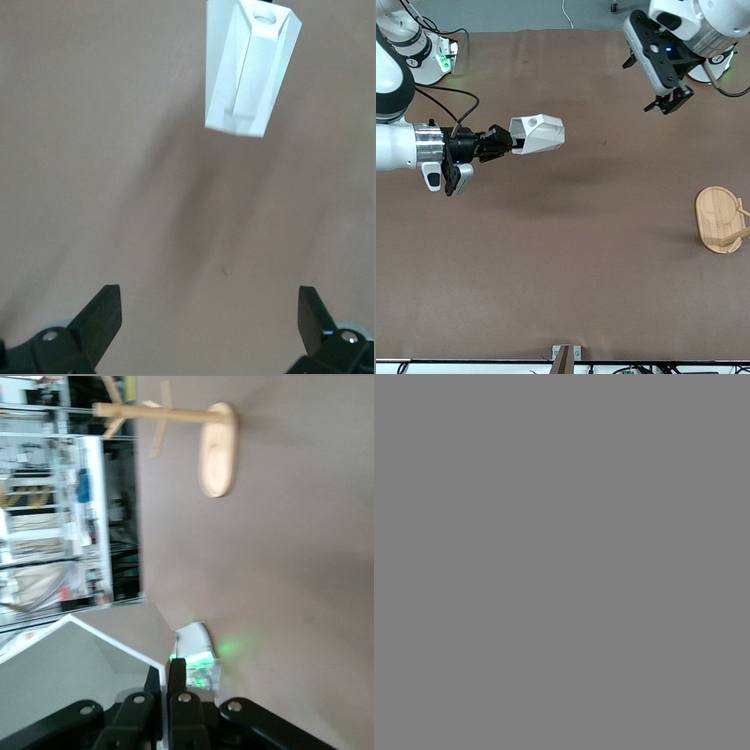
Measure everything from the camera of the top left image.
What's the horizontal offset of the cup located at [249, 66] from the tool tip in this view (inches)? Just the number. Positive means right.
1.3
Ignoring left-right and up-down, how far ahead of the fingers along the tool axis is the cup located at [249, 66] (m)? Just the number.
0.164
